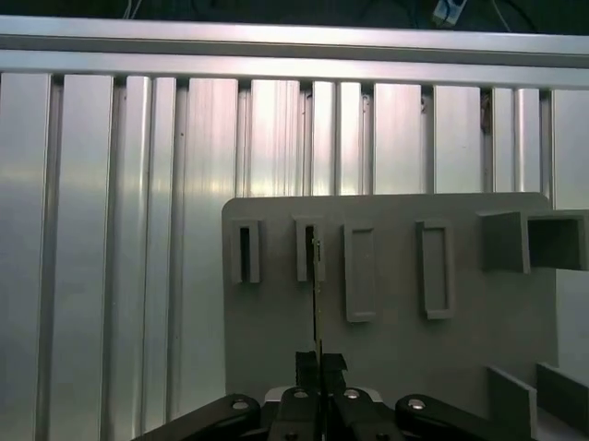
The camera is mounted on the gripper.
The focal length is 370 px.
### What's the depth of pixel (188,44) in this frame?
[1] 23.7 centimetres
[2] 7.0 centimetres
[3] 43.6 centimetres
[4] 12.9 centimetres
1

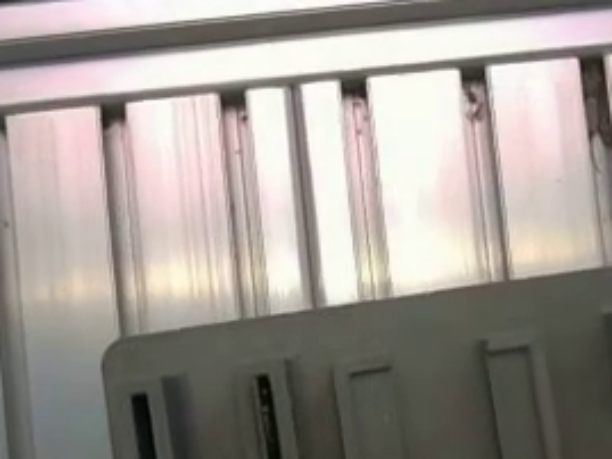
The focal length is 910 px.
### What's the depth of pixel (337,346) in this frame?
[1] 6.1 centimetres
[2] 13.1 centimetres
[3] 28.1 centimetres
3

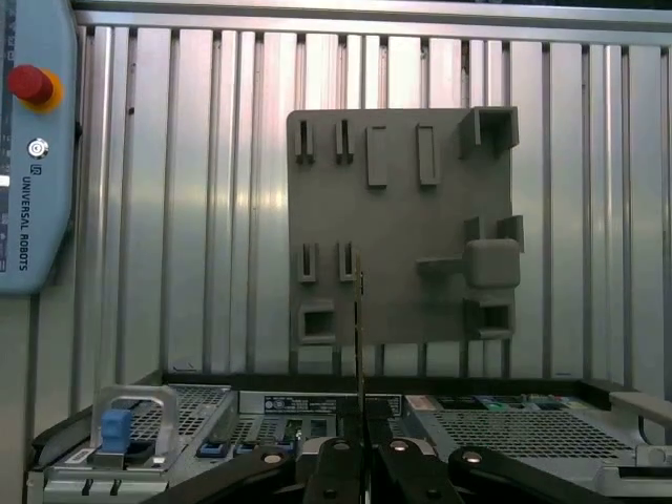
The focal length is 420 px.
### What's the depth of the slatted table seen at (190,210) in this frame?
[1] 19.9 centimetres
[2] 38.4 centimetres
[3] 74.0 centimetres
2

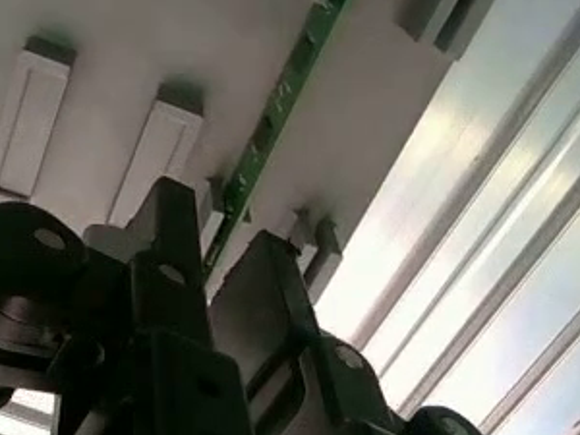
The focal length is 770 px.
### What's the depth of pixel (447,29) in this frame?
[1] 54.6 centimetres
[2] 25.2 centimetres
2

